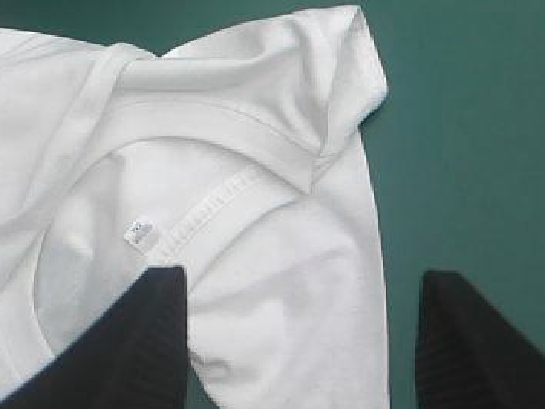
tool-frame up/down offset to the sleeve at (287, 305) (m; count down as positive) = +0.148
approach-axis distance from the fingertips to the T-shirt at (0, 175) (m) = 0.267
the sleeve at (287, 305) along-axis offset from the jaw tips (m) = 0.223
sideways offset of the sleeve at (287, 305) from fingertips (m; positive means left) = +0.005
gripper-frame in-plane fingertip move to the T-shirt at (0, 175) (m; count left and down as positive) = (+0.158, +0.096)
